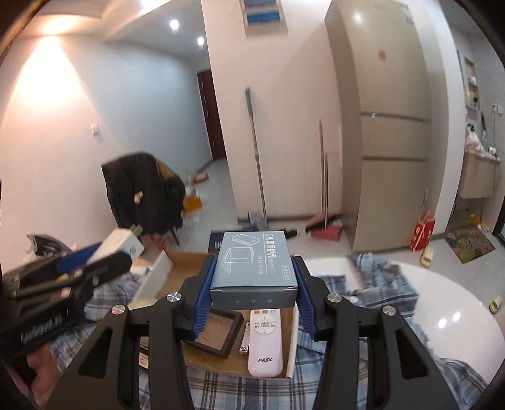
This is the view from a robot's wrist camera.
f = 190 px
In the wrist camera image, which vertical direction is the plaid cloth at column 372, row 269 from the white remote? Reply with down or up.
up
The white remote stays where it is. Does the plaid cloth at column 372, row 269 need to be moved left or right to reach it?
left
If someone dragged the cardboard box at column 255, row 272 to the white remote, would that drag bring the object closer to the camera or farther from it?
farther
Is the cardboard box at column 255, row 272 less than 1.9 cm wide?
no
relative to the camera, is the cardboard box at column 255, row 272 farther or closer than the plaid cloth at column 372, row 269?
closer
Horizontally in the photo, is the path from the cardboard box at column 255, row 272 to the plaid cloth at column 372, row 269 to the right or to the left?
right
is the cardboard box at column 255, row 272 down or up from the white remote in the frame
up
